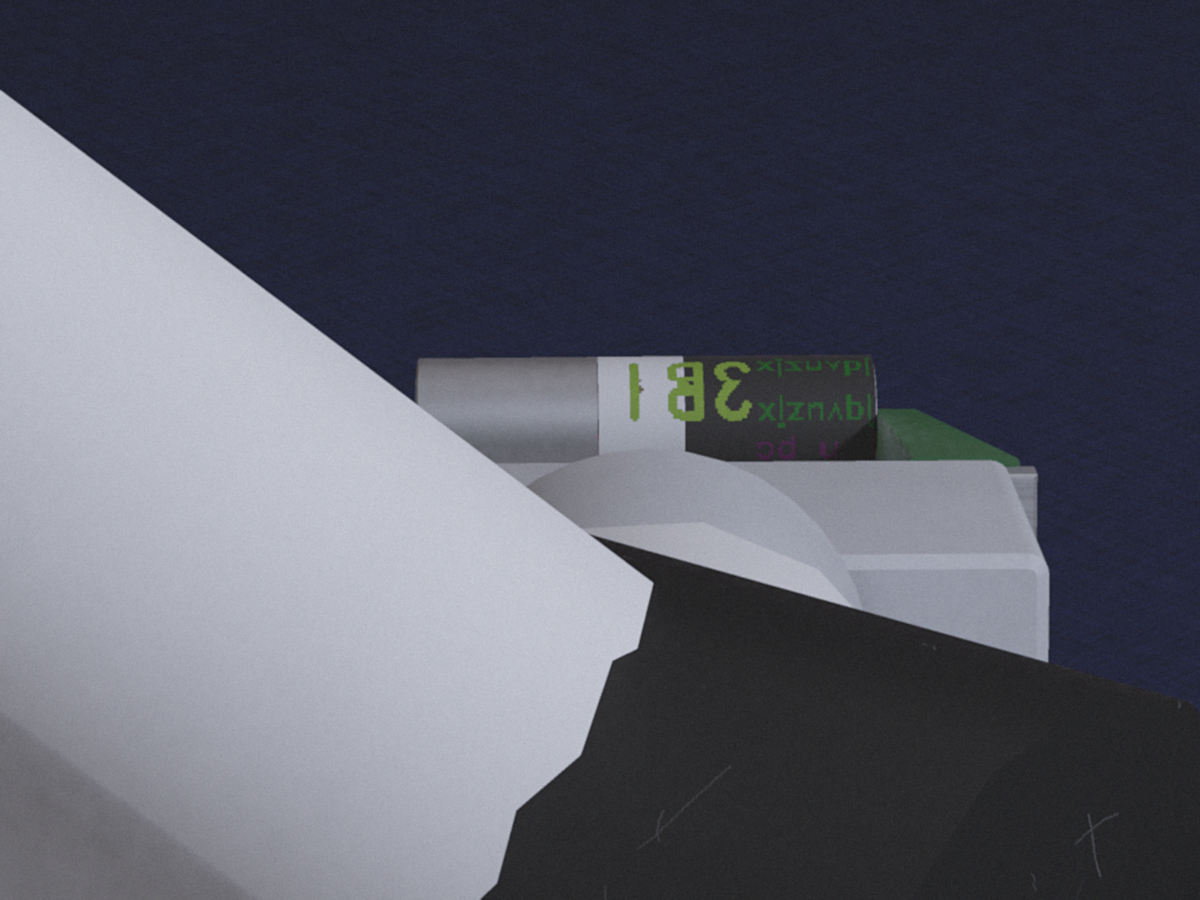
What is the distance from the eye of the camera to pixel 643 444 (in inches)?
28.58

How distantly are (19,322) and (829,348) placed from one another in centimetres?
228.5

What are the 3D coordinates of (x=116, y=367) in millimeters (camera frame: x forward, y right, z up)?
(419, -42, 7)

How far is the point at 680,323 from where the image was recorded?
107.68 inches

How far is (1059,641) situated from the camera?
2.338 meters

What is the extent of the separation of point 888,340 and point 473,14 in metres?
0.658

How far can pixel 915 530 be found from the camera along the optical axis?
59.7 cm

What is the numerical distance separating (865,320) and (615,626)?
2.303 m

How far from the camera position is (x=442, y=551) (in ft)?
1.402

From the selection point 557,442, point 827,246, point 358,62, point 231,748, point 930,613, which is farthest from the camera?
point 358,62

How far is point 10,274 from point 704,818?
0.252 feet

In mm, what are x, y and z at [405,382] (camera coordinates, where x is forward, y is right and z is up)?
(2667, -108, 38)

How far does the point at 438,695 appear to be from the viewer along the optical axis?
0.422 metres

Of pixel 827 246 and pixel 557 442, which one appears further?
pixel 827 246

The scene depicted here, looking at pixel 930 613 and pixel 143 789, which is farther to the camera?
pixel 930 613

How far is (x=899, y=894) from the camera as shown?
403mm

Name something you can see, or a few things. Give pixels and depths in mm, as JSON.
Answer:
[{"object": "battery", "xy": [657, 406], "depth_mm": 726}]

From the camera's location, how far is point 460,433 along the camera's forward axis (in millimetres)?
725
